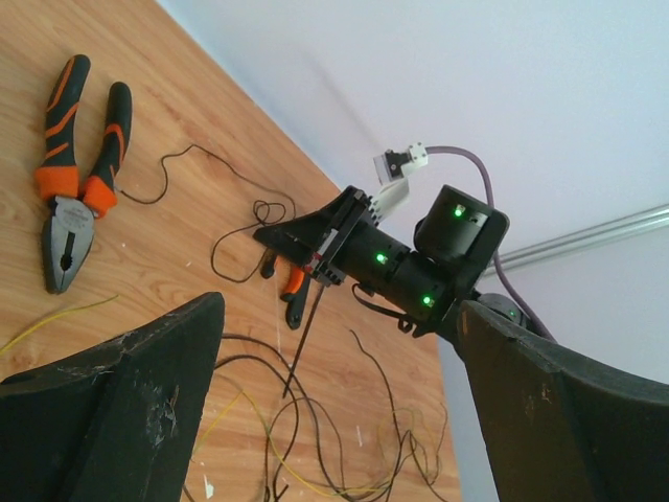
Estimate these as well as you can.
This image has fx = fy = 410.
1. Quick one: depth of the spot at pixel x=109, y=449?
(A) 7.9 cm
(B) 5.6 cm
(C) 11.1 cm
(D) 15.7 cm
A
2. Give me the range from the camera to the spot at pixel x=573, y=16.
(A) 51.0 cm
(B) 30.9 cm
A
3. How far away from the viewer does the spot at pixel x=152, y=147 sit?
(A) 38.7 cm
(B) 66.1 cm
A
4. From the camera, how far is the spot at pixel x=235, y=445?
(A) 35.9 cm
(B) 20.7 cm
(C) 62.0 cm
A
